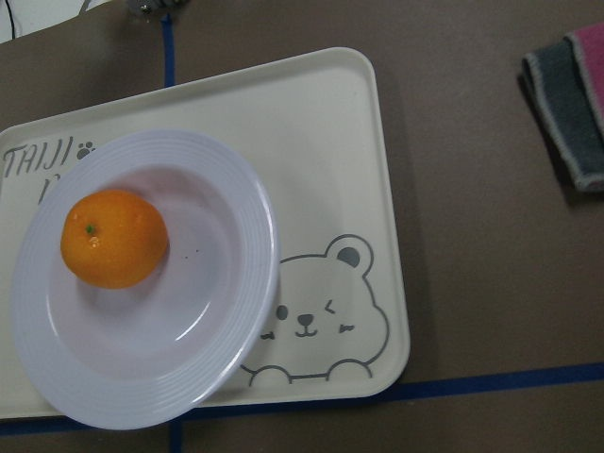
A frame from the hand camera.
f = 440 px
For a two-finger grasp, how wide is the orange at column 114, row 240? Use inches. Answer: 2.9 inches
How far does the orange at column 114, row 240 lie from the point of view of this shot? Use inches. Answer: 12.1 inches
